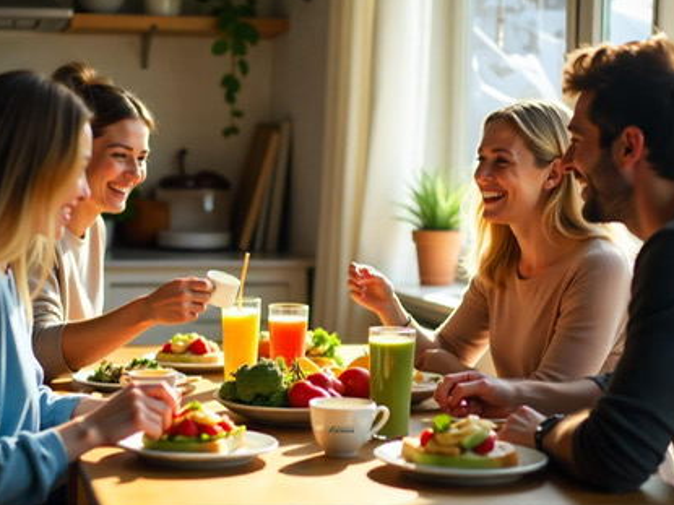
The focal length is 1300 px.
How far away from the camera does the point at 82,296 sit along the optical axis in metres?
2.75

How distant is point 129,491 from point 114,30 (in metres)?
3.38

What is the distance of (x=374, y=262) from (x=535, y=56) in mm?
770

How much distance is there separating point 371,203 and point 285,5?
1.26 metres

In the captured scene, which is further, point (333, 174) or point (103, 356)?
point (333, 174)

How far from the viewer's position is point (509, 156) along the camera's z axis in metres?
2.41

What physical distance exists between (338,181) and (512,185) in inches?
61.6

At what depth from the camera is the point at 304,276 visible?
14.4ft

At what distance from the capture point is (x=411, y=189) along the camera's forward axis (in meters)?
3.83

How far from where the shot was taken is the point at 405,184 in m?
3.93

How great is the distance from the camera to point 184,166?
16.3ft

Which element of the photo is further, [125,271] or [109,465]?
[125,271]

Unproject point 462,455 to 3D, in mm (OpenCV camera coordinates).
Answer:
(157, 254, 1641)

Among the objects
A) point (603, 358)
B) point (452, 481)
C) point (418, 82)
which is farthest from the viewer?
point (418, 82)

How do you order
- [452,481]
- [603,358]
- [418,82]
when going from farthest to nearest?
[418,82], [603,358], [452,481]

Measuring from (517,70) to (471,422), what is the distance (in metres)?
2.28

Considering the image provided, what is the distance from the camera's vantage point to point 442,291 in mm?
3780

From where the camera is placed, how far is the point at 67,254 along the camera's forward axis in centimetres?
266

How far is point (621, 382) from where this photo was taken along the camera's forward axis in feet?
5.20

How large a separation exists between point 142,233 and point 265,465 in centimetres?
316

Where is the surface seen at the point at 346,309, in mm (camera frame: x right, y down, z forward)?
(29, 171, 3925)

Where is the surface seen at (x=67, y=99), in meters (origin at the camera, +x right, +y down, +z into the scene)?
(-0.35, -0.20, 1.68)

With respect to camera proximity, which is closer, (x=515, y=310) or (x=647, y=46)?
(x=647, y=46)
